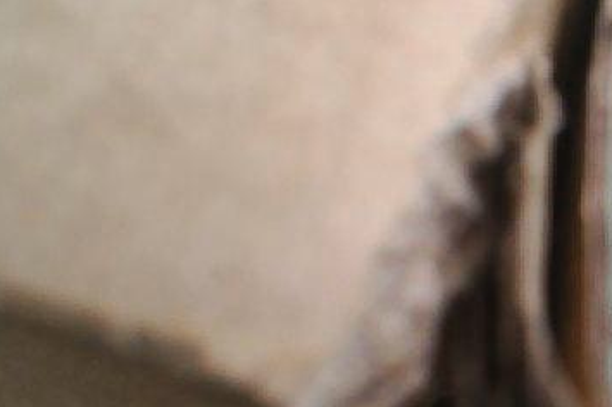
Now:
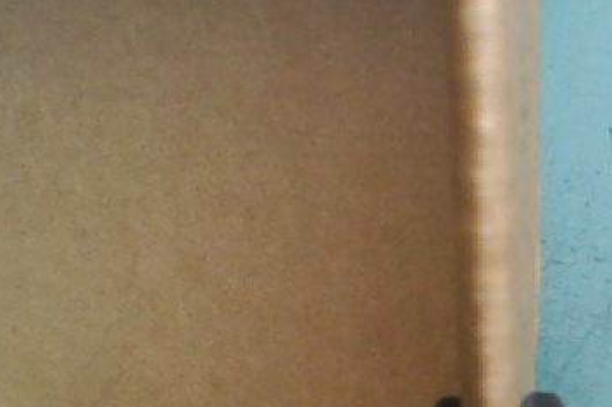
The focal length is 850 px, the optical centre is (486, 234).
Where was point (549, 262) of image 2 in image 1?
out of view
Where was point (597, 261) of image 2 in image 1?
out of view
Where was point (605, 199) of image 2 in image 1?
out of view
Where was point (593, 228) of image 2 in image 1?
out of view
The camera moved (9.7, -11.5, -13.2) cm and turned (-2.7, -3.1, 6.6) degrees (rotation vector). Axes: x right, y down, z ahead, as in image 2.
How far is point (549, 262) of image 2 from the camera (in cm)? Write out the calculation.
In image 1: out of view, so can't triangulate
Estimated depth ≈ 41.6 cm
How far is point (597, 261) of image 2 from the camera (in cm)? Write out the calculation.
In image 1: out of view, so can't triangulate
Estimated depth ≈ 41.5 cm
